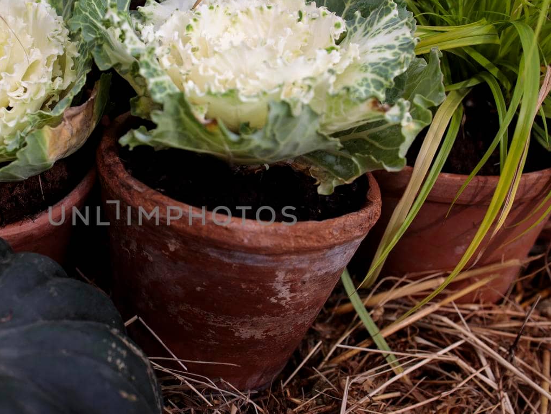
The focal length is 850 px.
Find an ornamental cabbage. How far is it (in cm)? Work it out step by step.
Location: (271, 68)
Edges: (74, 27), (442, 97)
Span in the image = sqrt((442 - 74)**2 + (97 - 27)**2) = 375 px
Actual span ~ 24.0 cm
Distance = focal length * actual span / span in the image = 850 * 24.0 / 375 = 54.4 cm
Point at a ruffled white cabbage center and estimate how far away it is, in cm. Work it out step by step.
Location: (245, 45)
Edges: (141, 37), (357, 54)
Span in the image = sqrt((357 - 141)**2 + (54 - 37)**2) = 217 px
Actual span ~ 14.0 cm
Distance = focal length * actual span / span in the image = 850 * 14.0 / 217 = 54.8 cm
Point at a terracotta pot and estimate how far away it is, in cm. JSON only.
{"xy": [12, 233], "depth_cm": 59.6}
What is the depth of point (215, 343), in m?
0.632
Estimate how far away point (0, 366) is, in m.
0.468
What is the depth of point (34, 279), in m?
0.530
